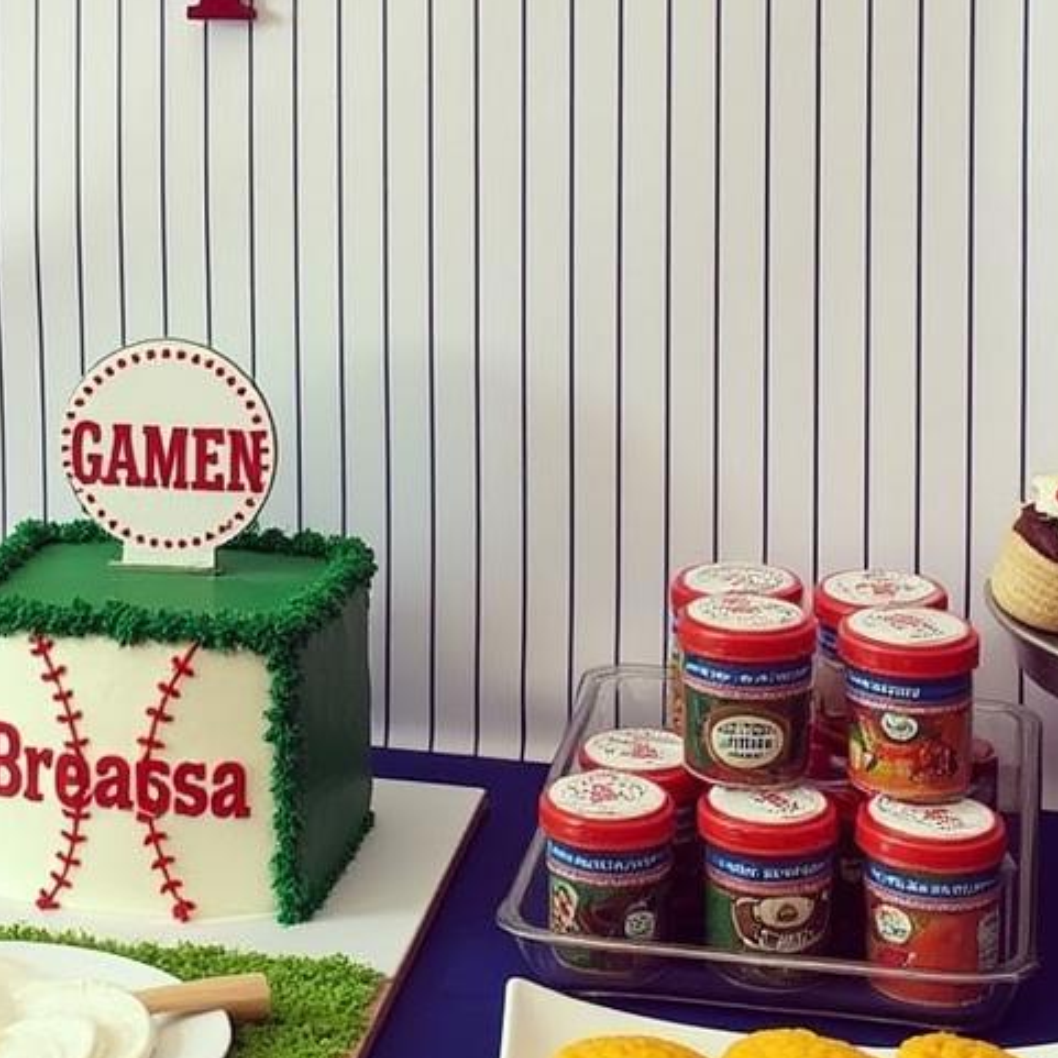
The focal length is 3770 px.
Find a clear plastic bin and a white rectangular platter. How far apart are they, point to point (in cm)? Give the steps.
Clear plastic bin: pixel (790, 971), depth ≈ 166.3 cm
White rectangular platter: pixel (339, 927), depth ≈ 174.6 cm
Offset across the image ≈ 19.5 cm
Depth offset = 174.6 - 166.3 = 8.3 cm
Distance = √(offset across the image² + depth offset²) = √(19.5² + 8.3²) = 21.2 cm
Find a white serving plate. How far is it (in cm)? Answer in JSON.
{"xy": [47, 960], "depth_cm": 169.5}
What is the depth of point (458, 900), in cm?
179.3
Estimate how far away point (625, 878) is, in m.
1.675
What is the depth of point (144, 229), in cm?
201.9
